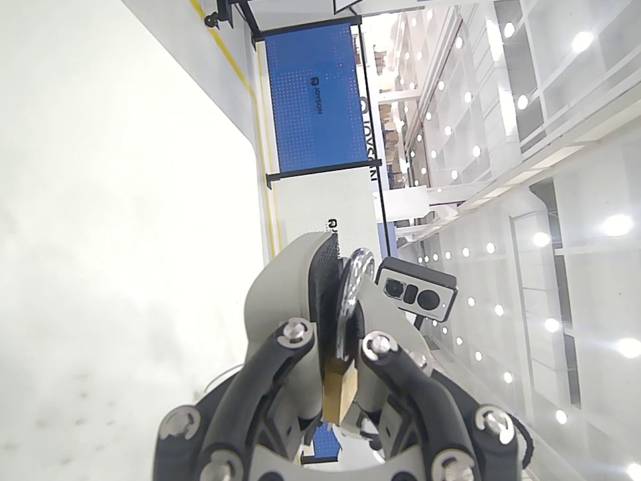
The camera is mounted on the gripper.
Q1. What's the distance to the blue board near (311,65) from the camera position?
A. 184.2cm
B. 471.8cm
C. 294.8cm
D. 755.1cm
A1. C

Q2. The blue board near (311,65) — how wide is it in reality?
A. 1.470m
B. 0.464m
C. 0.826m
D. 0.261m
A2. C

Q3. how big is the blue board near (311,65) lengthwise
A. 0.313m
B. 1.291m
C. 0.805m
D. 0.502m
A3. B

